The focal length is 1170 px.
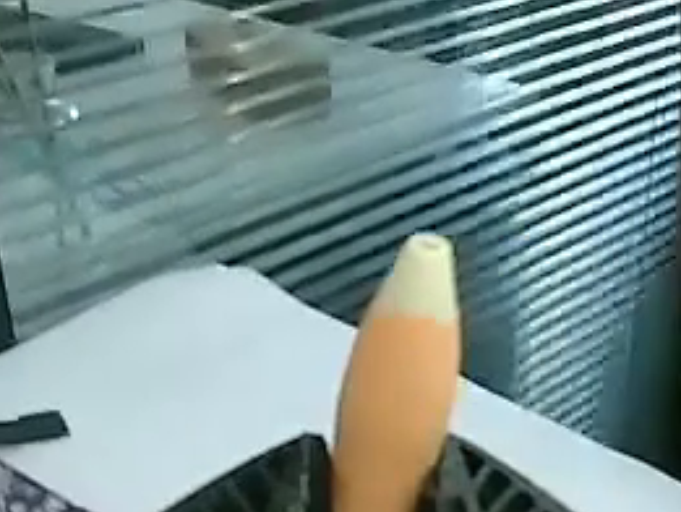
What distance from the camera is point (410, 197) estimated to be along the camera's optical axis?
1.041 m

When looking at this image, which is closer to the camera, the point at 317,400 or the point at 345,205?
the point at 317,400

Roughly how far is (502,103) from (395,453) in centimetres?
98.3

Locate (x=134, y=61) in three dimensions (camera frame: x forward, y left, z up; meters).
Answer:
(0.823, 0.141, 0.133)

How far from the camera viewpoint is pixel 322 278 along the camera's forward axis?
99.7 cm

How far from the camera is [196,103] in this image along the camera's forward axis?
0.867m

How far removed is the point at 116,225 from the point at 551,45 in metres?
0.479

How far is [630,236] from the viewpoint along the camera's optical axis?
4.250ft

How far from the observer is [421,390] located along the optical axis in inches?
5.04

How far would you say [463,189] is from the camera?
1085 millimetres

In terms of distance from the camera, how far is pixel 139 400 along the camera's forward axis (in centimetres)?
68.7

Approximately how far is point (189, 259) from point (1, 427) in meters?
0.273

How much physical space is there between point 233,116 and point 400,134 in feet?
0.587

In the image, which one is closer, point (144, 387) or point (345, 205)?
point (144, 387)

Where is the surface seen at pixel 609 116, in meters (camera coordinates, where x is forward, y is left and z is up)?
(1.204, -0.278, 0.145)

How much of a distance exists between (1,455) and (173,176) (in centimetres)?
28.8

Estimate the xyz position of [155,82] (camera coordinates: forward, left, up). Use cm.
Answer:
(83.7, 12.9, 12.1)

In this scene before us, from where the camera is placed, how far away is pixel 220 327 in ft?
2.465

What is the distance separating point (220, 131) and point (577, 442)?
390 millimetres

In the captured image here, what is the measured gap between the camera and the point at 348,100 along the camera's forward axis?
0.962 metres

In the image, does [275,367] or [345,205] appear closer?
[275,367]
